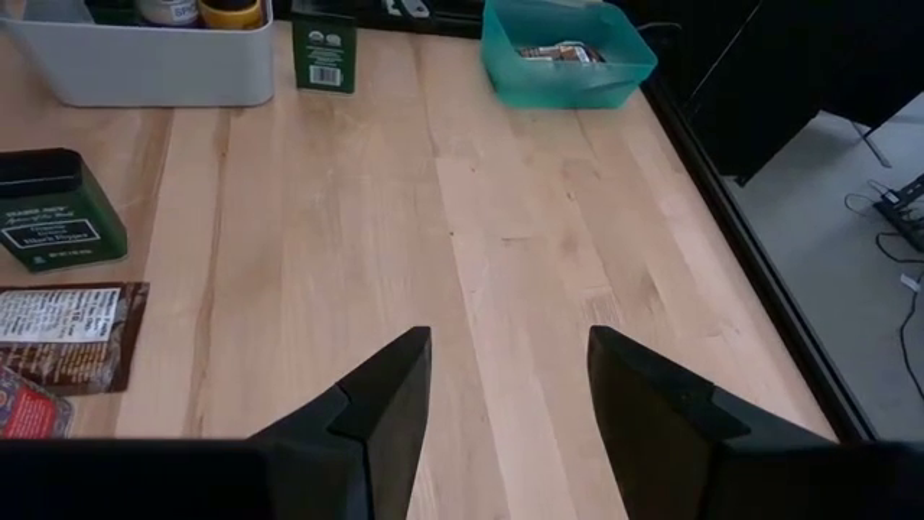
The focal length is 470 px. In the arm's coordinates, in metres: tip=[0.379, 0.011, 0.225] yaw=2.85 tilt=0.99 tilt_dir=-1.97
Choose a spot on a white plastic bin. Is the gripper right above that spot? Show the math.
White plastic bin: pixel (107, 65)
Where the gripper would land: (423, 501)
Offset right in the picture ≈ -0.278 m
Offset up in the picture ≈ 0.294 m
Picture right, in the arm's axes = (cos(yaw), sin(yaw)) = (cos(2.85), sin(2.85)) = (-0.958, 0.287)
Picture up, in the arm's axes = (-sin(yaw), cos(yaw)) = (-0.287, -0.958)
Move = offset right × picture right + offset up × picture up = -0.278 × (-0.958, 0.287) + 0.294 × (-0.287, -0.958) = (0.182, -0.361) m
Goal = tip + move = (0.379, 0.011) + (0.182, -0.361) = (0.561, -0.350) m
Distance to move = √(0.182² + (-0.361)²) = 0.404 m
Lined up (within 0.02 m)? 0.404 ≥ 0.02, so no
